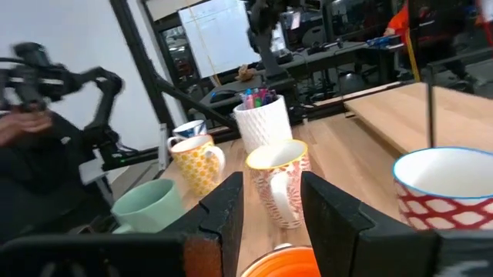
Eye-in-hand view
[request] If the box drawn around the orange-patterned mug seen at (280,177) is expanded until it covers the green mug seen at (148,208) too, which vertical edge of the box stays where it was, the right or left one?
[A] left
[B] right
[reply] B
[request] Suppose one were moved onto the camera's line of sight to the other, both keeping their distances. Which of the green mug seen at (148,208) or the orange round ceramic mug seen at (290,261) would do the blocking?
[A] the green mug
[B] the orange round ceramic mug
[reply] B
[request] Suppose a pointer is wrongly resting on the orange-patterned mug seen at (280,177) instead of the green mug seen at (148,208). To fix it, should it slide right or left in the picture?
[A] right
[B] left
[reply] B
